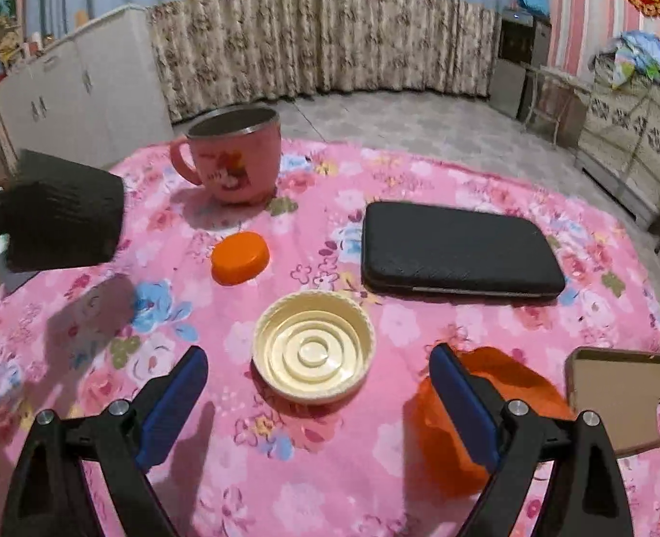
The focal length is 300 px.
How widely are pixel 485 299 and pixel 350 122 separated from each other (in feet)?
5.462

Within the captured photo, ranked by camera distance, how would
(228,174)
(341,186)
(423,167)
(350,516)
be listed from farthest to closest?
(423,167) → (341,186) → (228,174) → (350,516)

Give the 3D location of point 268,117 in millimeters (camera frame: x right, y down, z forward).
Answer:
(-50, -126, 220)

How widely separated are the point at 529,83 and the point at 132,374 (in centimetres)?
278.0

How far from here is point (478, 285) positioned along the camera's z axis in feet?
0.542

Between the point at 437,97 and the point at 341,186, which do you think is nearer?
the point at 341,186

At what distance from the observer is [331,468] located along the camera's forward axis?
110mm

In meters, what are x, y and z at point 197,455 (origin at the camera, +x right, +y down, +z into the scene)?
(-0.061, 0.089, 0.109)

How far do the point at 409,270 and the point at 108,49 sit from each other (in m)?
1.648

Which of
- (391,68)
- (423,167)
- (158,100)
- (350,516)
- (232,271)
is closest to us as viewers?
(350,516)

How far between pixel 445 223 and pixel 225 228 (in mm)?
165

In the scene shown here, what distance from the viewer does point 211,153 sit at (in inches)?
7.50

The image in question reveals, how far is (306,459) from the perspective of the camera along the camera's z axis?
0.370 feet

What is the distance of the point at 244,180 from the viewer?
21.1 cm

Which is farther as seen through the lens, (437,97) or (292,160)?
(437,97)

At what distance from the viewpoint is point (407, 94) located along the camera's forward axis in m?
2.102

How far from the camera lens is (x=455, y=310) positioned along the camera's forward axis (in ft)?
0.544

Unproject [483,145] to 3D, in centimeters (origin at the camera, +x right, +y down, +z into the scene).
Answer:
(90.1, -70.9, 145.1)

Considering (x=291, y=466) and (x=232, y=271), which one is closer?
(x=291, y=466)

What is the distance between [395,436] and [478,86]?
2.979 meters

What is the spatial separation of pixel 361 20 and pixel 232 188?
2.249 meters

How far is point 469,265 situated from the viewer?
0.172 m

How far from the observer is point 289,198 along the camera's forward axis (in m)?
0.238
